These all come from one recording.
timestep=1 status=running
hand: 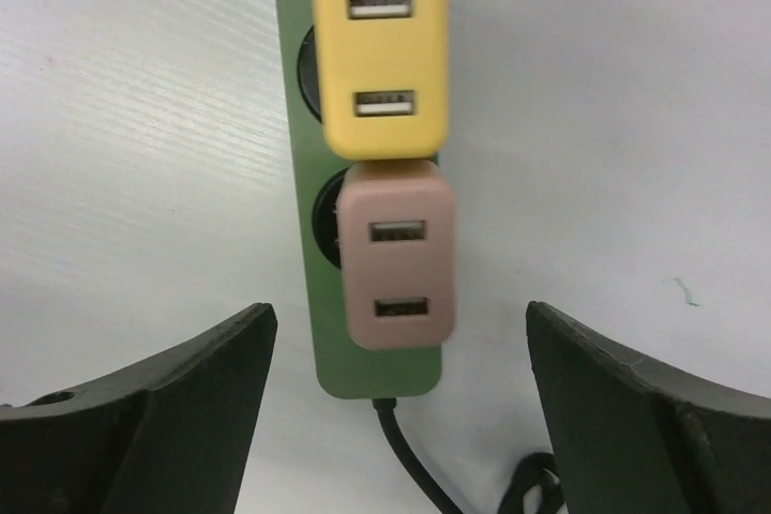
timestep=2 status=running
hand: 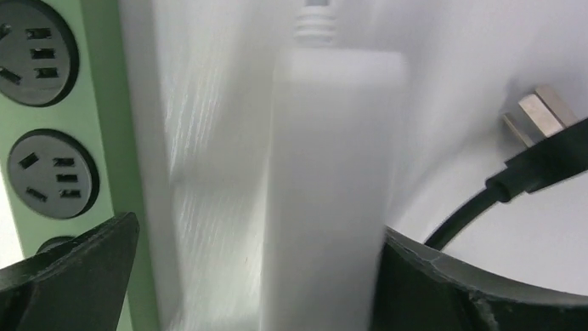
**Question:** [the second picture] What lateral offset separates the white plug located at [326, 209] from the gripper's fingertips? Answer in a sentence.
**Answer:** The off-center distance of the white plug located at [326, 209] from the gripper centerline is 2.6 cm right.

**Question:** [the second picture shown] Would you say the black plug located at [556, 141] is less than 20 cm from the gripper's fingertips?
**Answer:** yes

